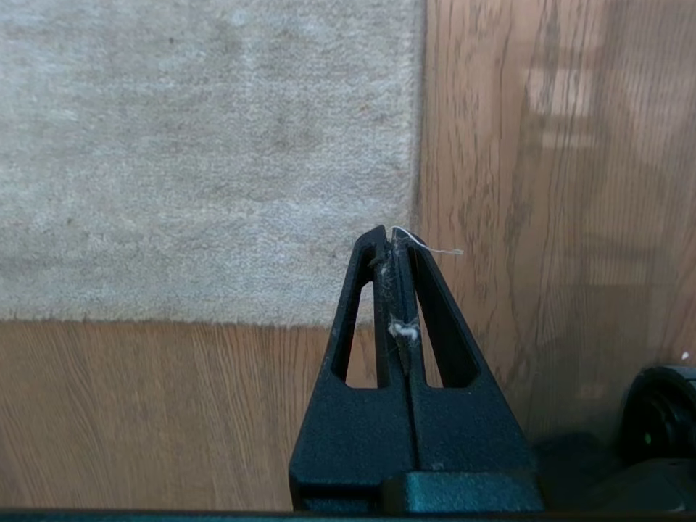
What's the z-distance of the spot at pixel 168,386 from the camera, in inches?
21.6 inches
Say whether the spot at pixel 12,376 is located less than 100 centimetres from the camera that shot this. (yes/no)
Yes
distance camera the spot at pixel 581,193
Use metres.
0.458 metres
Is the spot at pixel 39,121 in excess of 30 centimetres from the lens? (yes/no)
Yes
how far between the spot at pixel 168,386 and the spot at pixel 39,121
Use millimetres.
311 millimetres
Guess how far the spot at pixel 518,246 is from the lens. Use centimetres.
47.8 centimetres
